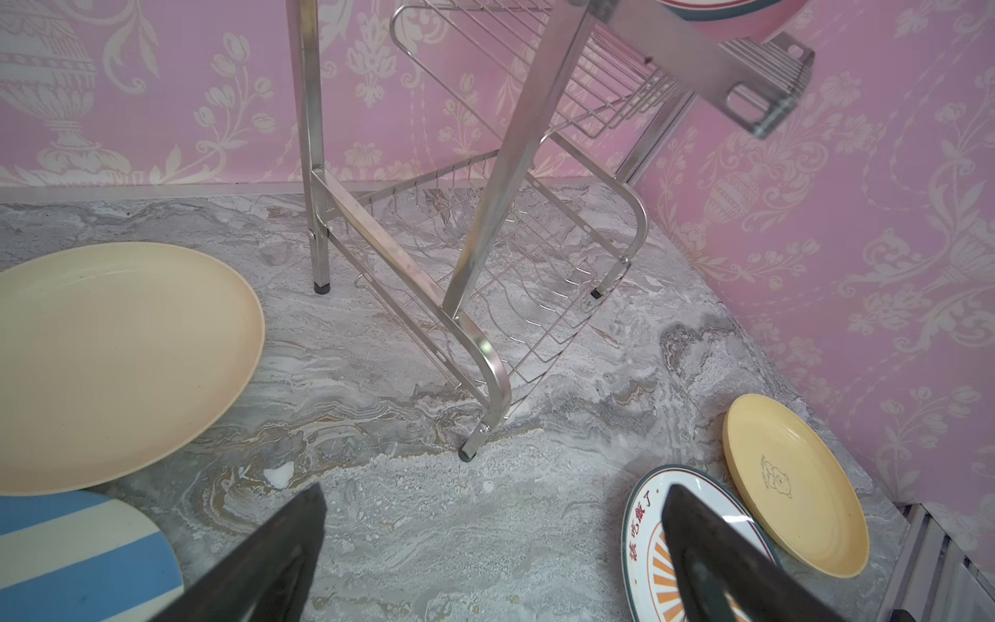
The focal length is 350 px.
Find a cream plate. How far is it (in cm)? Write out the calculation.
Pixel: (132, 329)
Endpoints: (132, 242), (132, 471)
Size in the image = 471 − 242 = 229 px
Real size ≈ 19.1 cm
Depth = focal length × real size / size in the image = 350 × 19.1 / 229 = 29.2 cm
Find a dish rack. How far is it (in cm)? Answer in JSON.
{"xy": [464, 251], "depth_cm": 20.0}
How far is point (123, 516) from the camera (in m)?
0.232
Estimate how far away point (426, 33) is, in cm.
41.4
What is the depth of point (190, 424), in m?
0.273
